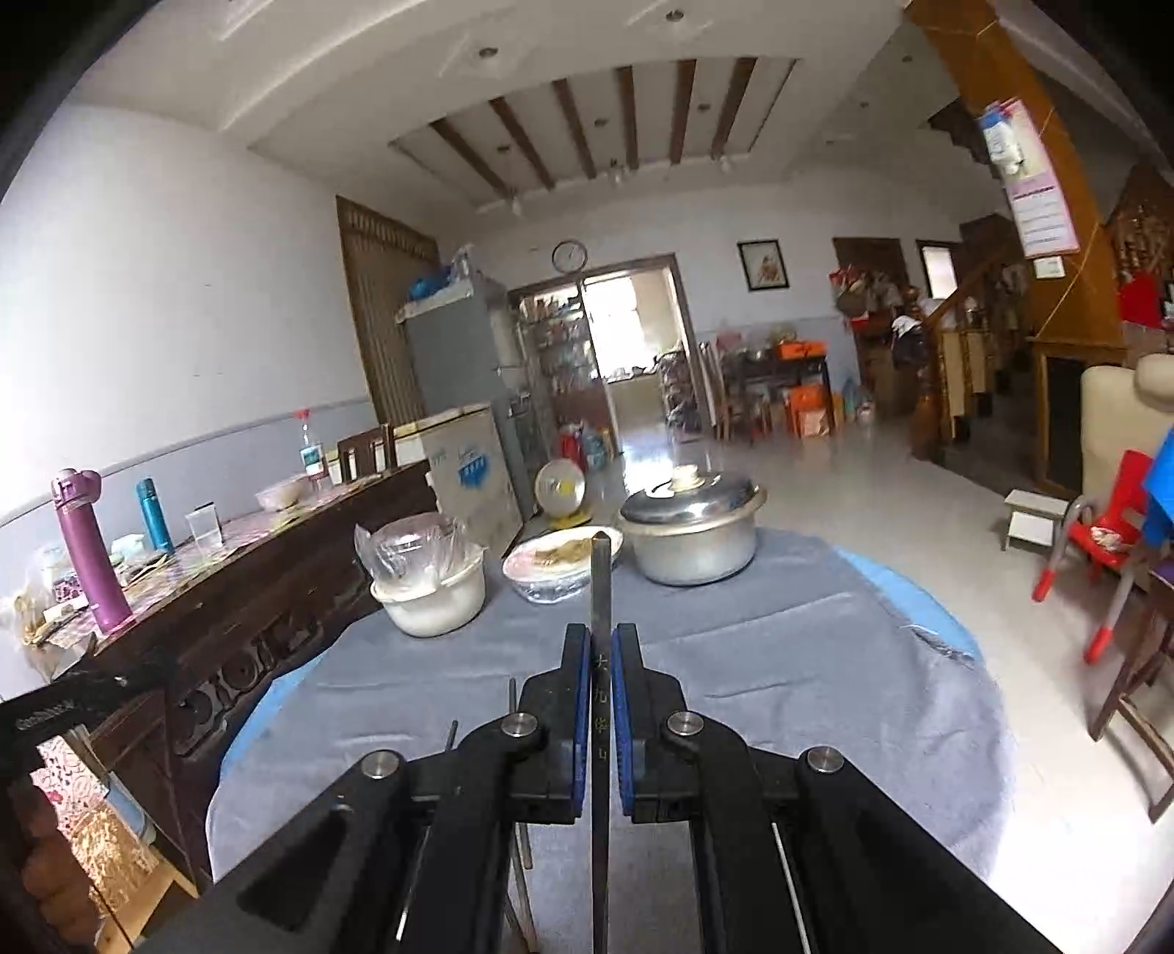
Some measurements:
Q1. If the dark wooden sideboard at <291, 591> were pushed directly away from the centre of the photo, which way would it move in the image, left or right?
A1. left

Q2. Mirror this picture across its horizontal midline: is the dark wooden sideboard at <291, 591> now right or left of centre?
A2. left

